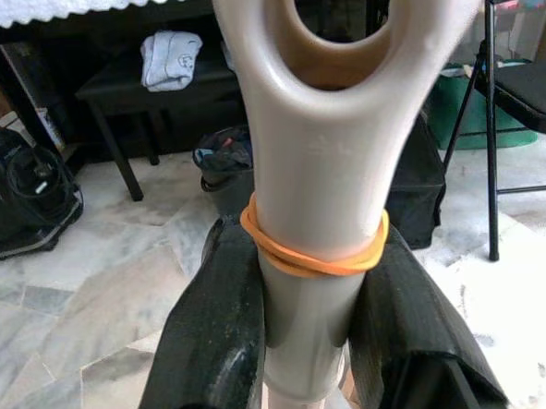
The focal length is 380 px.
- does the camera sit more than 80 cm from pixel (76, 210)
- Yes
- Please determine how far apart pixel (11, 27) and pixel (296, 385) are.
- Approximately 138.7 cm
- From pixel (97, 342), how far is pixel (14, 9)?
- Approximately 94.1 cm
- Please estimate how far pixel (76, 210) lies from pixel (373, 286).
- Approximately 143.4 cm
